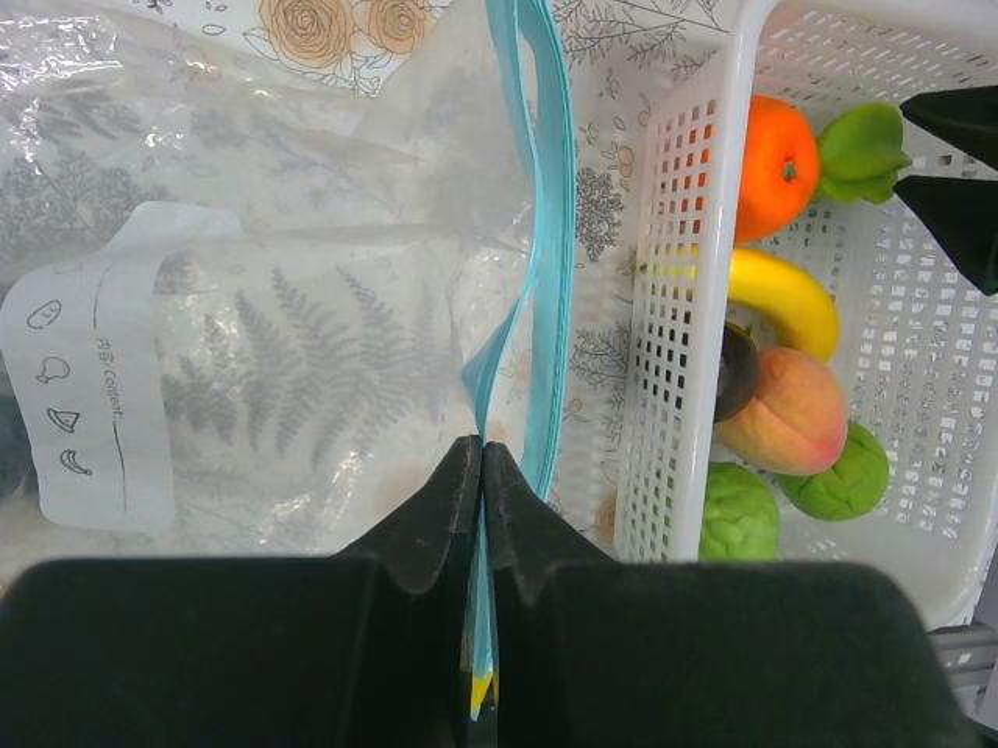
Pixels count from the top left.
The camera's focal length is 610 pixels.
Ignoring the half of the frame that the yellow banana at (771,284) is in, which half remains to look at, left or right?
1. left
2. right
1. left
If the items were numbered upward starting from the bottom of the picture, which of the round orange at (782,167) or the yellow banana gets the smaller number?
1. the yellow banana
2. the round orange
1. the yellow banana
If an object at the centre and the yellow banana were listed from right to left, would the yellow banana be listed before or after the centre object?
1. before
2. after
1. before
Using the usual image convention with the origin at the top-left corner, which has a greater row index: the round orange at (782,167) or the yellow banana?
1. the yellow banana
2. the round orange
1. the yellow banana
